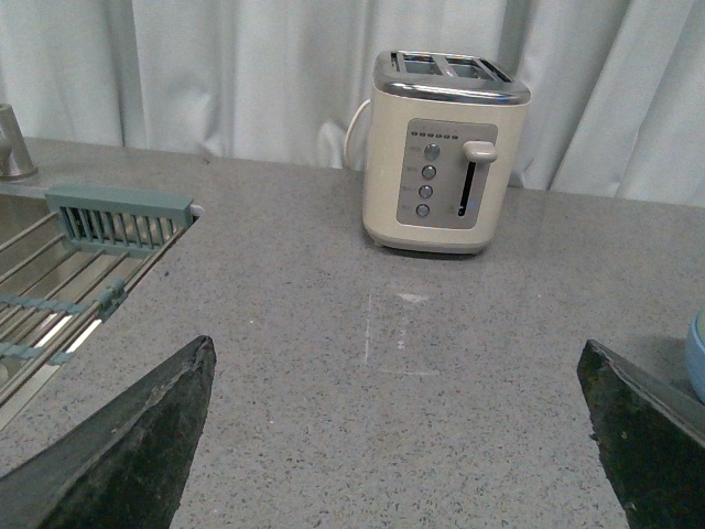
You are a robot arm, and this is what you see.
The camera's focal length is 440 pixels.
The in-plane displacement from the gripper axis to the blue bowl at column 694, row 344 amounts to 0.249 m right and 0.146 m down.
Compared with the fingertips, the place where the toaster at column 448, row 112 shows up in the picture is higher.
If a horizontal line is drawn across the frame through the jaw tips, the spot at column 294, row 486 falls below it.
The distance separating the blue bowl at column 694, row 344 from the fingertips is 0.339 m.
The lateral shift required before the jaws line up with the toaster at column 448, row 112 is 0.079 m right.
